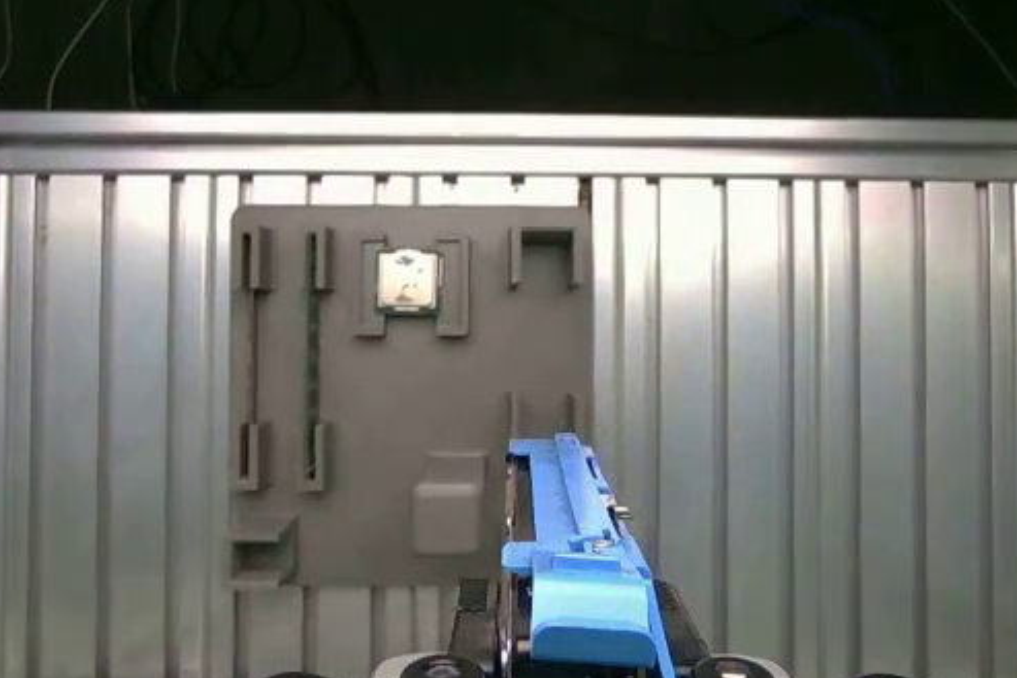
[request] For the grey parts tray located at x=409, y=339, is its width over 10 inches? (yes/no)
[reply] No
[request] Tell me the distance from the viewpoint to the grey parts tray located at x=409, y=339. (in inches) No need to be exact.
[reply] ~18 inches
